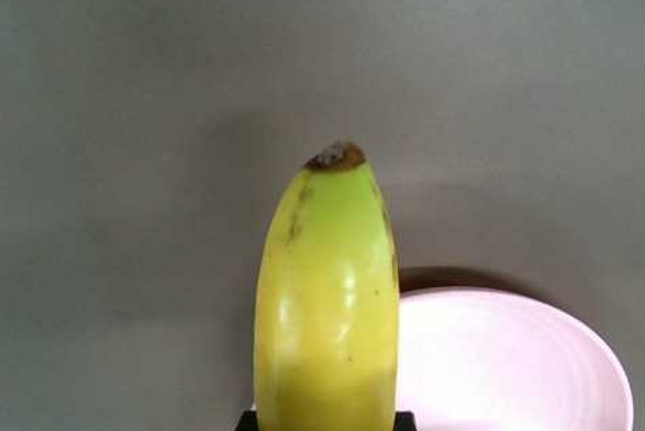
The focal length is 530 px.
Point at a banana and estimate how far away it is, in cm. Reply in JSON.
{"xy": [327, 290], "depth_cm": 11.8}
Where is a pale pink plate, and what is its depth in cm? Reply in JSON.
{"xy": [518, 397], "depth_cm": 27.8}
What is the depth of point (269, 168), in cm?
22.2
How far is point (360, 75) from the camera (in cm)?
20.7
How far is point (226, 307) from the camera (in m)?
0.250
